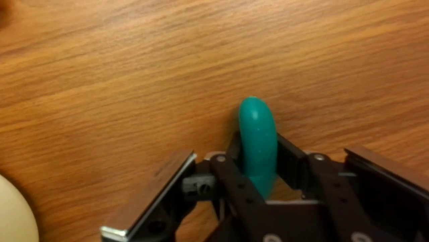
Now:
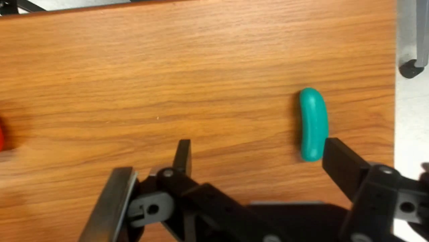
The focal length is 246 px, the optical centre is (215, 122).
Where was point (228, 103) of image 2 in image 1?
out of view
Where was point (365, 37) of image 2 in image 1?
out of view
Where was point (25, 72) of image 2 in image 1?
out of view
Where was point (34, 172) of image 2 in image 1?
[38, 46]
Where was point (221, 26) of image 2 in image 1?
out of view
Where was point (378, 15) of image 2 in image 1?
out of view
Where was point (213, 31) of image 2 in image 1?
out of view
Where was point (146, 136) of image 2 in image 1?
out of view
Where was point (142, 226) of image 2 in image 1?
on the gripper
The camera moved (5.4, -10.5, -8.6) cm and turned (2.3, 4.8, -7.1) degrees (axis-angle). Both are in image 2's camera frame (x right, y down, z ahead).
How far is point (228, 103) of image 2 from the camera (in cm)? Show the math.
In image 1: out of view, so can't triangulate
Depth by eye ≈ 23.8 cm
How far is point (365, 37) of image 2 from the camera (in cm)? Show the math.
In image 1: out of view, so can't triangulate
Depth by eye ≈ 23.6 cm
